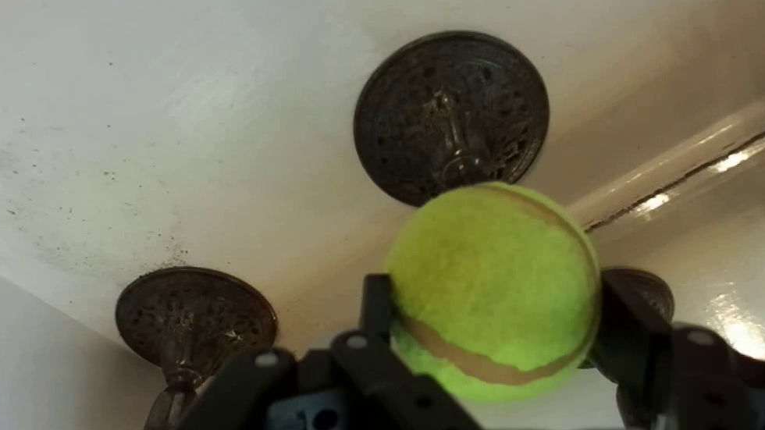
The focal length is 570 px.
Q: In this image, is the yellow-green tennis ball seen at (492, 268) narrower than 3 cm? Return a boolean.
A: false
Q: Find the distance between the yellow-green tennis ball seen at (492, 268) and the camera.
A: Estimated at 15 cm.
